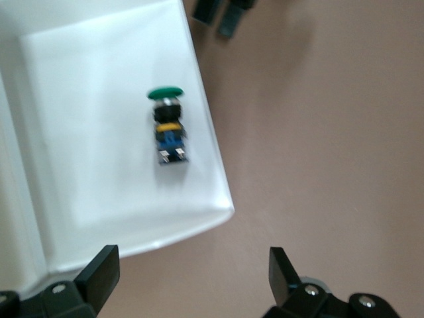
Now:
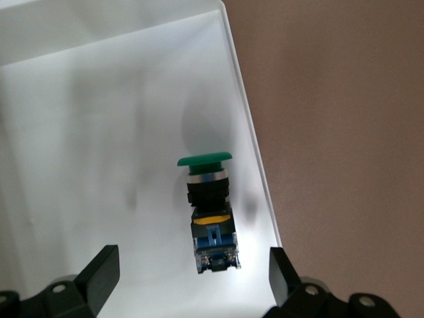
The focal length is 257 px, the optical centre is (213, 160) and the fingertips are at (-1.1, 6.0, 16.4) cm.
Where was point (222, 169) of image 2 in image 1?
[177, 99]
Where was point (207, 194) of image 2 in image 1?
[166, 113]
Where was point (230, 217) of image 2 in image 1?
[181, 128]
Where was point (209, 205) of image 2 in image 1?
[167, 120]
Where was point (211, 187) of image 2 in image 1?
[169, 109]
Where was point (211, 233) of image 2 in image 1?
[168, 137]
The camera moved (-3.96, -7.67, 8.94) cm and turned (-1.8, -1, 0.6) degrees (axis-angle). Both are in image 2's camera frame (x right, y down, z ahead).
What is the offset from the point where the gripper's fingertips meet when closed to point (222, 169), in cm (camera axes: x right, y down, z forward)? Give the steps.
In image 1: (177, 99)
Lens distortion: small
With the camera's turn undone = (177, 99) rotated by (1.8, 1, -0.6) degrees = (181, 91)
Disparity in y = 91 - 169 = -78 px
Pixels from centre = 91 - 160 = -69 px
Depth = (focal length * move down - pixels from centre * move ahead) / disparity = (257 * (-7.67) - (-69) * 8.94) / (-78) = (-1971.19 - (-616.86)) / (-78) = -1354.33 / (-78) = 17.4 cm
Right of the camera = (x - centre x) * depth / focal length = (222 - 213) * 17.4 / 257 = 0.6 cm
Down from the camera = (y - centre y) * depth / focal length = (169 - 160) * 17.4 / 257 = 0.6 cm
From the fingertips = (right, down, depth) - fingertips = (0.6, 0.6, 17.4) - (-1.1, 6.0, 16.4) = (1.7, -5.4, 1.0) cm
Between the fingers? no
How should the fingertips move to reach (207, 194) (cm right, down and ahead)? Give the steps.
In image 1: (166, 113)
Lens distortion: small
With the camera's turn undone = (166, 113) rotated by (1.8, 1, -0.6) degrees = (170, 105)
Disparity in y = 105 - 194 = -89 px
Pixels from centre = 105 - 160 = -55 px
Depth = (focal length * move down - pixels from centre * move ahead) / disparity = (257 * (-7.67) - (-55) * 8.94) / (-89) = (-1971.19 - (-491.7)) / (-89) = -1479.49 / (-89) = 16.6 cm
Right of the camera = (x - centre x) * depth / focal length = (207 - 213) * 16.6 / 257 = -0.4 cm
Down from the camera = (y - centre y) * depth / focal length = (194 - 160) * 16.6 / 257 = 2.2 cm
From the fingertips = (right, down, depth) - fingertips = (-0.4, 2.2, 16.6) - (-1.1, 6.0, 16.4) = (0.7, -3.8, 0.2) cm
Between the fingers? no
